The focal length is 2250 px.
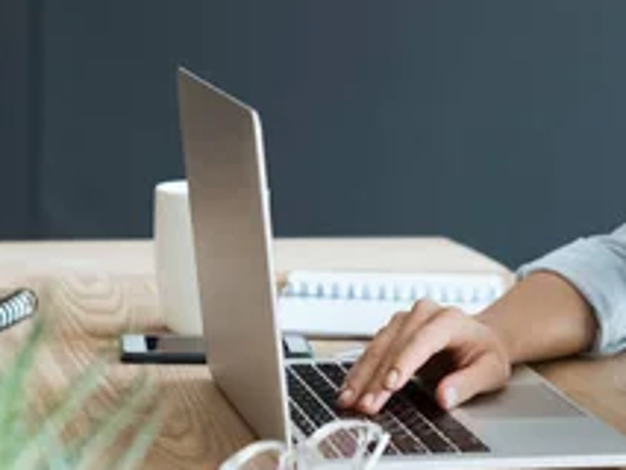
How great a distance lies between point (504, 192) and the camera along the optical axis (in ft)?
13.8

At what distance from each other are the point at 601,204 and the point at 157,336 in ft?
7.64

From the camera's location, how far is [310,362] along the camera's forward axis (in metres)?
1.91

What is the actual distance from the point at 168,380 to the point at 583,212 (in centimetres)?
247

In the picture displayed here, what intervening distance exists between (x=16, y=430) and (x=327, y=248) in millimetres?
1725

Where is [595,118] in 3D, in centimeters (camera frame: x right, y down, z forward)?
(53, -22, 424)

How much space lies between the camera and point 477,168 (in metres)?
4.20

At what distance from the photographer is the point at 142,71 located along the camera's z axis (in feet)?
13.3

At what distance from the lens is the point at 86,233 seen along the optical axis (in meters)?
4.08

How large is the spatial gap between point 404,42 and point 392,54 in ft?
0.10

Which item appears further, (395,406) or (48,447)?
(395,406)

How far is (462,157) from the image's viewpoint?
4201mm

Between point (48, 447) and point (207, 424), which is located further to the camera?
point (207, 424)

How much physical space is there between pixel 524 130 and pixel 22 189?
94cm

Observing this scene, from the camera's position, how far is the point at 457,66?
418 cm

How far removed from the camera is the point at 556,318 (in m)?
1.97

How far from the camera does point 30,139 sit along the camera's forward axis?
407 cm

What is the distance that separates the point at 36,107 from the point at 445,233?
0.79 m

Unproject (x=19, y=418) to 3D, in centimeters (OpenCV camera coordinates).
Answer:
(-12, 8, 96)

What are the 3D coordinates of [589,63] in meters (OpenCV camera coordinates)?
(0.52, -0.32, 4.22)
